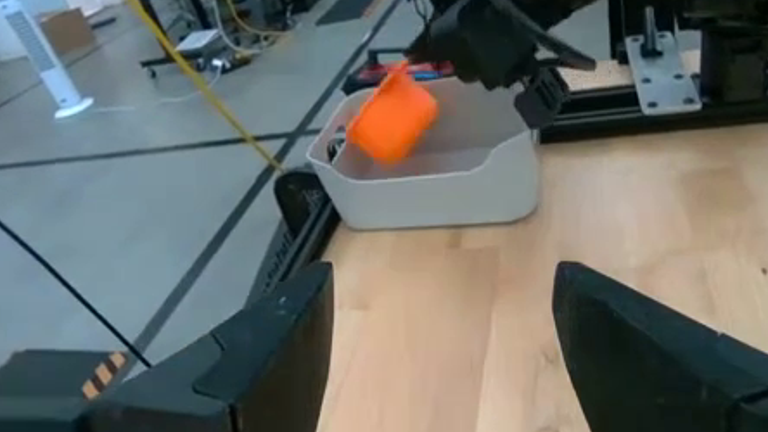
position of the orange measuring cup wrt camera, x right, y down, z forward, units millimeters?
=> (0, -68, 495)
